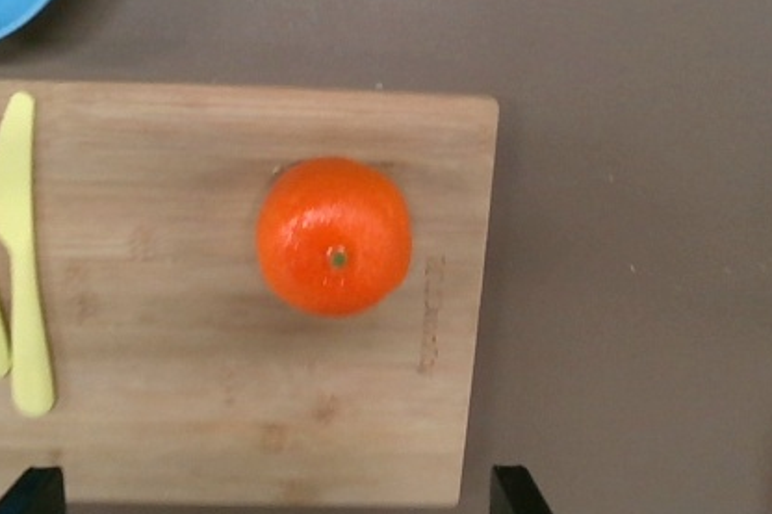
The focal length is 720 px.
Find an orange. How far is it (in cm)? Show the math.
Position in the image: (333, 221)
Endpoints: (334, 158), (334, 314)
Span in pixels = 314 - 158 = 156 px
Physical span: about 7.2 cm
Distance from the camera = focal length * physical span / span in pixels = 720 * 7.2 / 156 = 33.2 cm
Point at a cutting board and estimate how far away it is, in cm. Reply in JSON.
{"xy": [205, 392], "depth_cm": 39.5}
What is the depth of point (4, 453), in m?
0.401
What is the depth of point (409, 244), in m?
0.333
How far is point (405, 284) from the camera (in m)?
0.383
